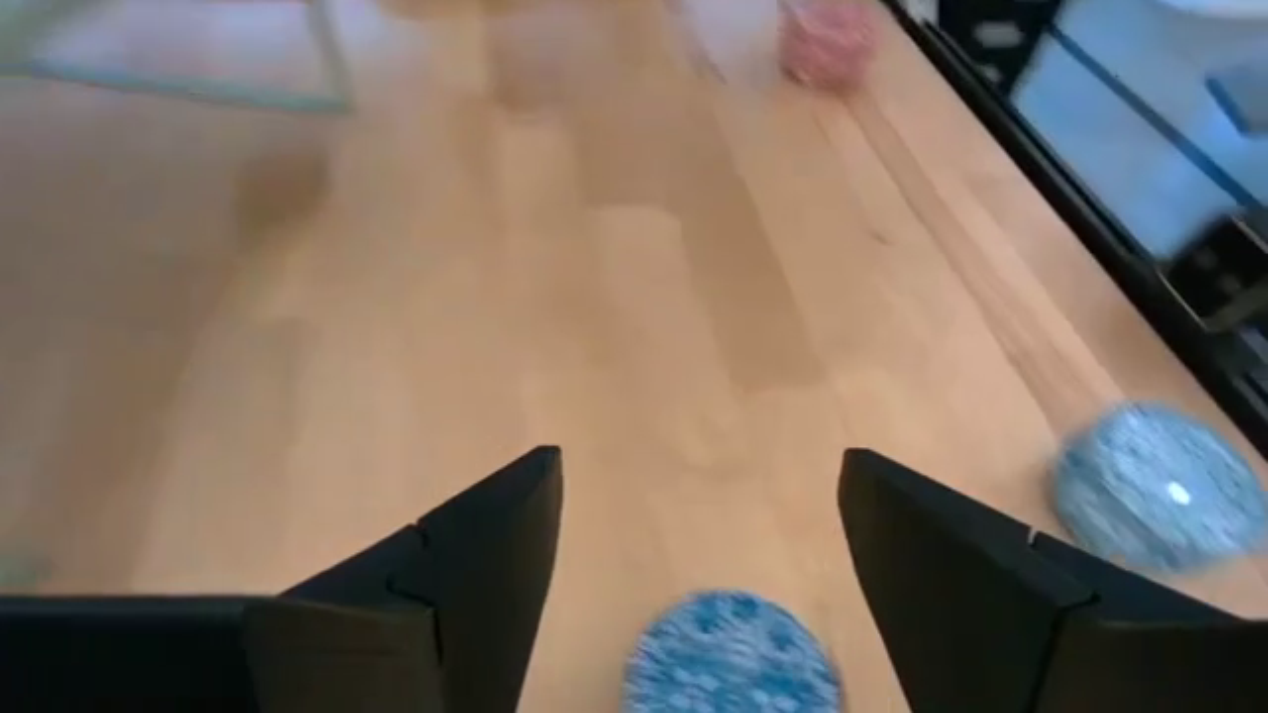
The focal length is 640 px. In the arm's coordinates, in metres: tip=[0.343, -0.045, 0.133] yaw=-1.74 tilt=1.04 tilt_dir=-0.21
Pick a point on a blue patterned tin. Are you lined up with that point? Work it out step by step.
Blue patterned tin: at (734, 654)
Going straight down, the gripper lands at: (651, 651)
Gap right in the picture ~ 0.024 m
Gap up in the picture ~ -0.001 m
Picture right, in the arm's axes = (cos(yaw), sin(yaw)) = (cos(-1.74), sin(-1.74)) = (-0.168, -0.986)
Picture up, in the arm's axes = (-sin(yaw), cos(yaw)) = (0.986, -0.168)
Move = gap right * picture right + gap up * picture up = 0.024 * (-0.168, -0.986) + (-0.001) * (0.986, -0.168) = (-0.005, -0.023) m
Target = tip + move = (0.343, -0.045) + (-0.005, -0.023) = (0.338, -0.068) m
Distance to move = sqrt((-0.005)**2 + (-0.023)**2) = 0.024 m
Lined up (within 0.02 m)? 0.024 >= 0.02, so no
